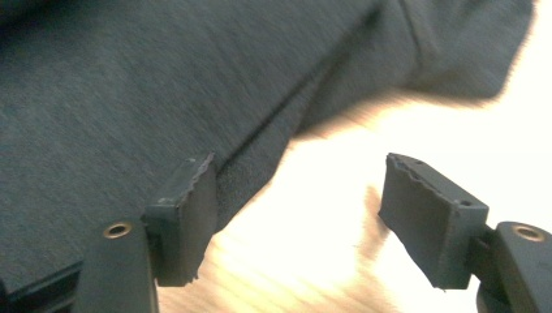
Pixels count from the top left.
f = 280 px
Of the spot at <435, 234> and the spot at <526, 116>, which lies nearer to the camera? The spot at <435, 234>.
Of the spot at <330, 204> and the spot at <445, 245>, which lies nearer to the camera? The spot at <445, 245>.
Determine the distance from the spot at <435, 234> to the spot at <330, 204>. 5.6 centimetres.
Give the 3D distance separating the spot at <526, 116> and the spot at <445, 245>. 10.9 centimetres.
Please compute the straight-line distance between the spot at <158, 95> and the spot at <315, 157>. 7.6 centimetres.
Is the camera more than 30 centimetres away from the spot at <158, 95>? No.
